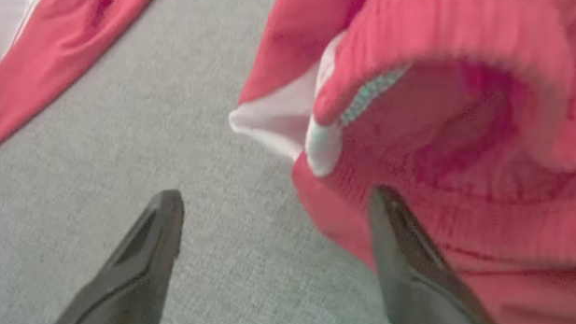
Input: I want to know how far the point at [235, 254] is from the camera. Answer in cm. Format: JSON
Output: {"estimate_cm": 18}
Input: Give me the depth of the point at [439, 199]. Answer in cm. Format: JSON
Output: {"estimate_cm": 12}
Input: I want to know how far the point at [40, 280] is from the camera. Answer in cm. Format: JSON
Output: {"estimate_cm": 22}
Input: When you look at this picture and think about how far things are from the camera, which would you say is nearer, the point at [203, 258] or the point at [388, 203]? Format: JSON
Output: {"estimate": "point at [388, 203]"}
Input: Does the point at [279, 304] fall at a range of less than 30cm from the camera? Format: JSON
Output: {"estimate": true}
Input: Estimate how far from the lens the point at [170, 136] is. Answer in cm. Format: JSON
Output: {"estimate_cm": 23}
